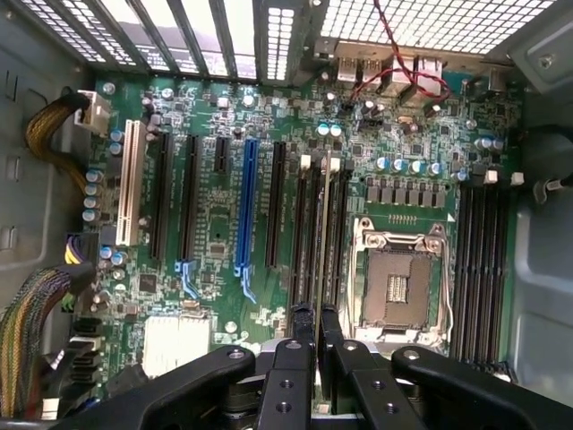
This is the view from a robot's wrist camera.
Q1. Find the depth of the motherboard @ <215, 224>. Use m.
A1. 0.256 m

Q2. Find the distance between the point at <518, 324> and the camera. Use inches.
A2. 10.3 in

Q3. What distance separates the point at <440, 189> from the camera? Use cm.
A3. 26.6 cm

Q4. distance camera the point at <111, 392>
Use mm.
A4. 192 mm

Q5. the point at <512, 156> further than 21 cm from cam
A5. yep

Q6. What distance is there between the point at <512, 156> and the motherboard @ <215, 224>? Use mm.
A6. 234 mm

